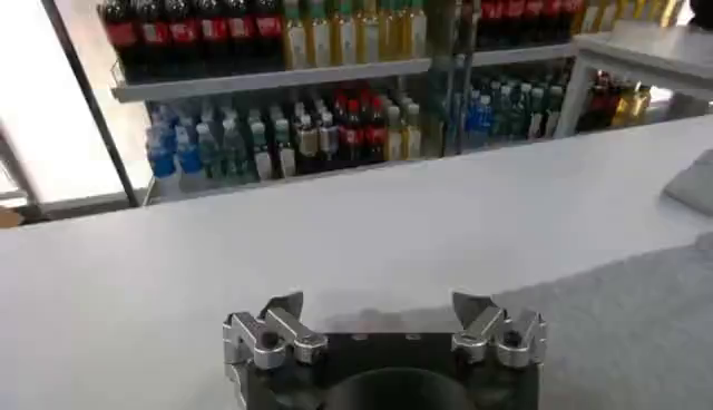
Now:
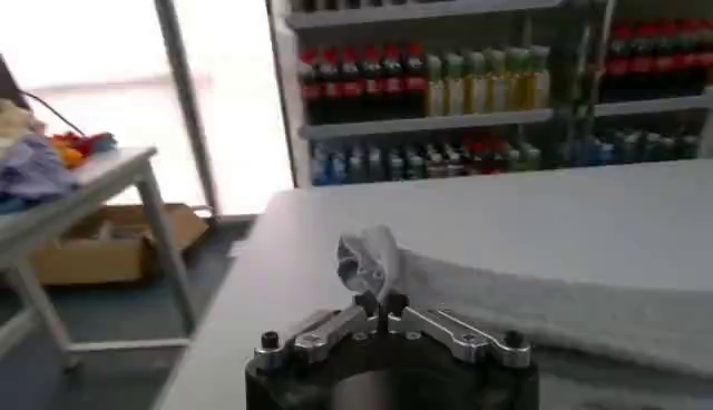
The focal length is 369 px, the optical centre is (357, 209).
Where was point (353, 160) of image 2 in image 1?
[202, 128]
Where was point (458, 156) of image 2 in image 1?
[331, 117]
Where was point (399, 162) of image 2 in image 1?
[261, 127]
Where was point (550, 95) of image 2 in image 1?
[427, 40]
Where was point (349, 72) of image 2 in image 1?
[174, 9]
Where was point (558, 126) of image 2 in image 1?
[436, 75]
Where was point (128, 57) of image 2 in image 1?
out of view
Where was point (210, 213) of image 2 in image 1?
[24, 200]
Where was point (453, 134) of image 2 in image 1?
[323, 87]
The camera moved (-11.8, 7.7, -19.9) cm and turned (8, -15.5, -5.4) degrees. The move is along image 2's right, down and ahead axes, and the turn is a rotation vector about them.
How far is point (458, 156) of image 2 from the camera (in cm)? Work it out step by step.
In image 1: (331, 117)
Lens distortion: small
Corrected for the turn = (331, 117) rotated by (-8, 15.5, 5.4) degrees = (438, 172)
Parallax in x = 438 - 458 = -20 px
Pixels from centre = 438 - 357 = 81 px
Depth = (focal length · move right - pixels from centre · move ahead) / parallax = (369 · (-11.8) - 81 · (-19.9)) / (-20) = (-4354.2 - (-1611.9)) / (-20) = -2742.3 / (-20) = 137.1 cm
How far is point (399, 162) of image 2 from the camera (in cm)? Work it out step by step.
In image 1: (261, 127)
Lens distortion: small
Corrected for the turn = (261, 127) rotated by (-8, 15.5, 5.4) degrees = (369, 178)
Parallax in x = 369 - 399 = -30 px
Pixels from centre = 369 - 357 = 12 px
Depth = (focal length · move right - pixels from centre · move ahead) / parallax = (369 · (-11.8) - 12 · (-19.9)) / (-30) = (-4354.2 - (-238.8)) / (-30) = -4115.4 / (-30) = 137.2 cm
